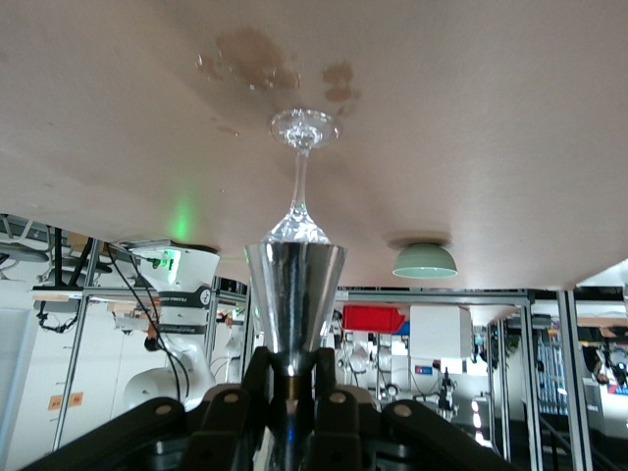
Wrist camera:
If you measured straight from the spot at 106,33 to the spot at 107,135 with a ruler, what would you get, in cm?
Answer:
My estimate is 16.6 cm.
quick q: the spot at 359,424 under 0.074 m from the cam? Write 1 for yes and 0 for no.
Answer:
0
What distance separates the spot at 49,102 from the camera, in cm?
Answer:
34.4 cm or so.
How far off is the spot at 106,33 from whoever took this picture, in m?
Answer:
0.259 m.
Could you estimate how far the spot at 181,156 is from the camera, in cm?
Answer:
Around 44.1 cm.
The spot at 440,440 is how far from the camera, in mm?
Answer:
It's about 96 mm away.
